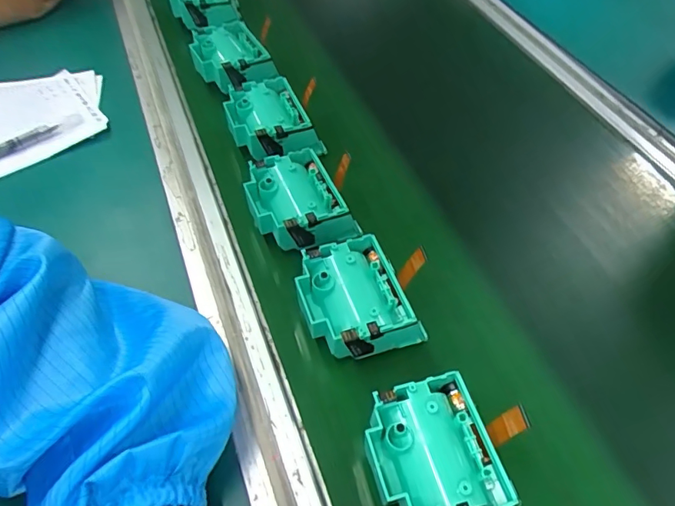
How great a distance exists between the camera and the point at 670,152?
497mm

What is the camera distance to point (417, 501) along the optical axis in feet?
0.841

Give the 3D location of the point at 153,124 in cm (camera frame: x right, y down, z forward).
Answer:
(-18.0, -12.6, 48.2)

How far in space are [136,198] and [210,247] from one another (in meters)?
0.084

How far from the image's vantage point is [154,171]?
1.459 ft

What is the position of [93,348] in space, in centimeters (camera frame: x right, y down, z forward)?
(-13.5, 5.3, 27.2)

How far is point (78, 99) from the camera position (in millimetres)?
506

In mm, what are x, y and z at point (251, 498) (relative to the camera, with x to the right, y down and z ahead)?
(-48, 138, 276)

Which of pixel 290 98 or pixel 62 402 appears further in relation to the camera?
pixel 290 98

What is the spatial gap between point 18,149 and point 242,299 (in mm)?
270

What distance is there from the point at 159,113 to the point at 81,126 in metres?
0.073

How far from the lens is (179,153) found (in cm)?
45.1

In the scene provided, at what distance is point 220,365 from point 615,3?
1451 millimetres

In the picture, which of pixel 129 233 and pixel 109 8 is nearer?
pixel 129 233

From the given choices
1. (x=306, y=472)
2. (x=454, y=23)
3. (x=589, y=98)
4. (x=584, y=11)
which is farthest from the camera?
(x=584, y=11)

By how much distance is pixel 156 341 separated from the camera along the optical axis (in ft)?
0.877

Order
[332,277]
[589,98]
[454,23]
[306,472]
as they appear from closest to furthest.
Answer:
1. [306,472]
2. [332,277]
3. [589,98]
4. [454,23]

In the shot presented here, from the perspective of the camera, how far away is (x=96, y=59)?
22.01 inches

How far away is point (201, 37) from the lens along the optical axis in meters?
0.532

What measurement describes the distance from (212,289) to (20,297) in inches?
5.19

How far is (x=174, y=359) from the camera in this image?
266 millimetres

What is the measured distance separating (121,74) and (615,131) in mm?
535
